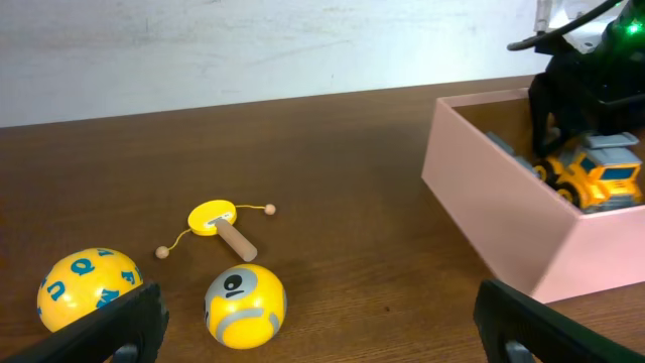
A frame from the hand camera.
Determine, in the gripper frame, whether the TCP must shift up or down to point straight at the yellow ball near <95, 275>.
down
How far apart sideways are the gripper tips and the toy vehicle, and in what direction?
0.225 metres to the right
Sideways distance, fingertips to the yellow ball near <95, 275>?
0.157 metres to the left
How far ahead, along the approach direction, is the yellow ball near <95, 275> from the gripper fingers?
0.101 metres
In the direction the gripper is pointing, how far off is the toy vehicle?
0.178 metres
